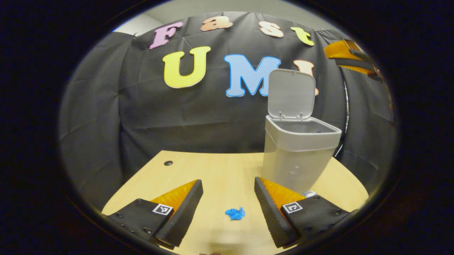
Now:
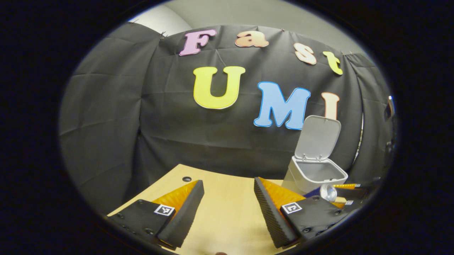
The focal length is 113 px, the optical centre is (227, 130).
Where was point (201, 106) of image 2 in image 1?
[172, 87]
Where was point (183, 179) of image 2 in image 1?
[164, 163]
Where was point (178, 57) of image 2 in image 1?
[149, 50]
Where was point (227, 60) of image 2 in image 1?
[193, 44]
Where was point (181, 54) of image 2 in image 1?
[151, 47]
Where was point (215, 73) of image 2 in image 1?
[182, 56]
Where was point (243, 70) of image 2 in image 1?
[208, 48]
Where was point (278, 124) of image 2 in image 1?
[252, 93]
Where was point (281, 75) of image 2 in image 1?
[247, 48]
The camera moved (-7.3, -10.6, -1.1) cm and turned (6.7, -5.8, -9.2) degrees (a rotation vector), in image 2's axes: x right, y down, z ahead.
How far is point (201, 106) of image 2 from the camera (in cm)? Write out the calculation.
Same point in image 1: (172, 87)
Lens distortion: too large to triangulate
Depth by eye ≈ 71.5 cm
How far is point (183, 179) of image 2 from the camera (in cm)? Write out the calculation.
Same point in image 1: (164, 163)
Lens distortion: too large to triangulate
Depth by eye ≈ 57.9 cm
